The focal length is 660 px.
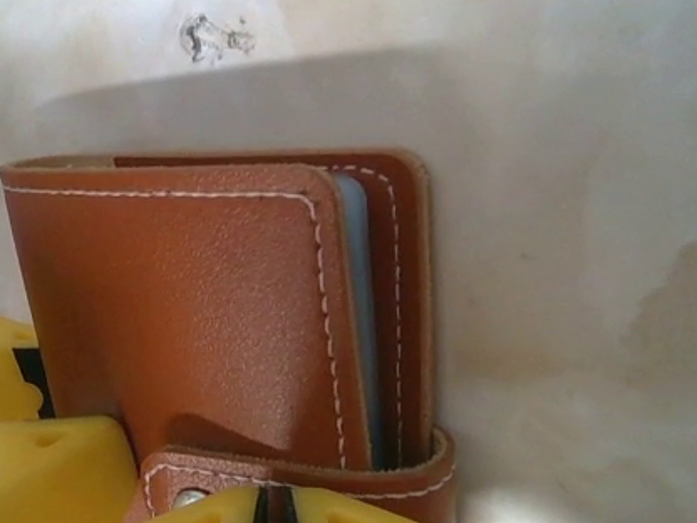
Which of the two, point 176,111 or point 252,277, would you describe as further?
point 176,111

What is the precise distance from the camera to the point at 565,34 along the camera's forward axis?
0.08m

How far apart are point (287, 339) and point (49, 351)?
0.06 m

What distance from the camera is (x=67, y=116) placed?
0.12 meters

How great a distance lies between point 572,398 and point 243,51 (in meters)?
0.07

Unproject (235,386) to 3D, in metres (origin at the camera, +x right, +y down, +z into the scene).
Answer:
(-0.016, 0.018, 0.094)

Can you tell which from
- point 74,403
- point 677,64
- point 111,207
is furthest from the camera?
point 74,403

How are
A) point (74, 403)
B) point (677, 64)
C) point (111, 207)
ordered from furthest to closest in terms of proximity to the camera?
point (74, 403) > point (111, 207) > point (677, 64)

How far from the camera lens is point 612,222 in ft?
0.27

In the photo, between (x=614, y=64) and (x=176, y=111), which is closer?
(x=614, y=64)

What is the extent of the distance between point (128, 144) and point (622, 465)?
0.09 m

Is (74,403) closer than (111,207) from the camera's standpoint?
No

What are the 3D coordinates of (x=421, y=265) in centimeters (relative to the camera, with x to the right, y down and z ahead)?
(0.9, 0.1, 8.9)

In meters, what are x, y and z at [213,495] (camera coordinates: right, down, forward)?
(-0.017, 0.030, 0.083)

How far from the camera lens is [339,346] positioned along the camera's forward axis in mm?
84

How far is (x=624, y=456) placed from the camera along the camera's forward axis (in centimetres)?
8.9

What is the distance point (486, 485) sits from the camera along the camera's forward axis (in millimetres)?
101

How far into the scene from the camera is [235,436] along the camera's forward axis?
0.10m

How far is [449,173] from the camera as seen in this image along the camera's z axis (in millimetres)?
89

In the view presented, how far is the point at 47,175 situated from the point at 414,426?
0.07 meters

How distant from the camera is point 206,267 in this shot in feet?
0.29
